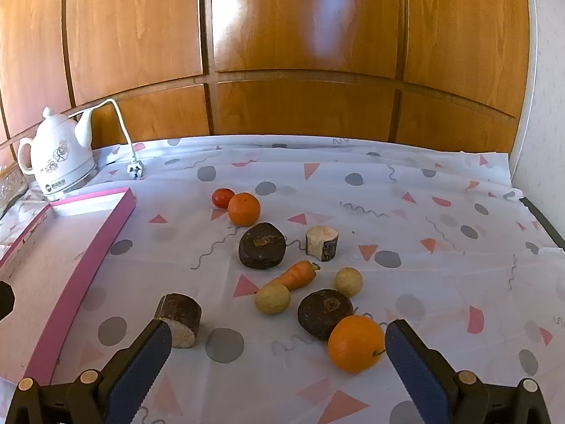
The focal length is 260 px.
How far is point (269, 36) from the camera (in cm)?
37.9
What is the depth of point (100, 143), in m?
0.509
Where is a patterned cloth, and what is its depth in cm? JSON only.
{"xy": [254, 414], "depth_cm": 14.3}
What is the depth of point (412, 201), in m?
0.356
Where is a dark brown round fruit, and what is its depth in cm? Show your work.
Pixel: (323, 308)
Endpoints: (305, 330), (340, 293)
Size in the image = √((340 - 305)² + (330 - 293)²) = 51 px
Physical size ≈ 3.9 cm
Depth = focal length · physical size / size in the image = 260 · 3.9 / 51 = 19.9 cm
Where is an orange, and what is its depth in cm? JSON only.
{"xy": [356, 341], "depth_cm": 15.4}
